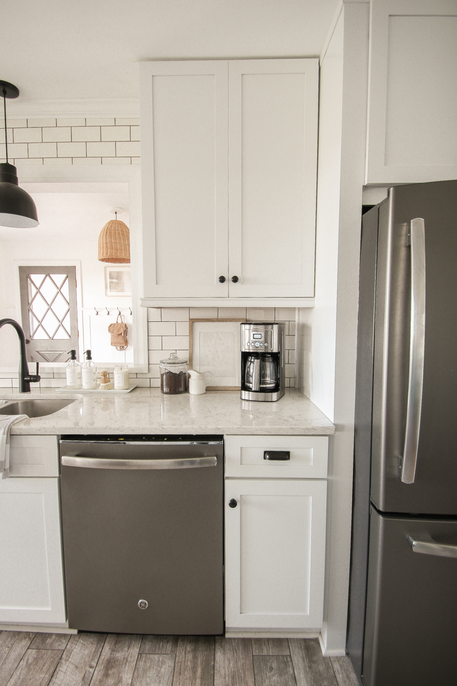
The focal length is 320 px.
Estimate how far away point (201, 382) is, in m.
1.768
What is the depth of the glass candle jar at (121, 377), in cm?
180.8
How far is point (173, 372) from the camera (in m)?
1.771
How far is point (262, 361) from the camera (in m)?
1.586
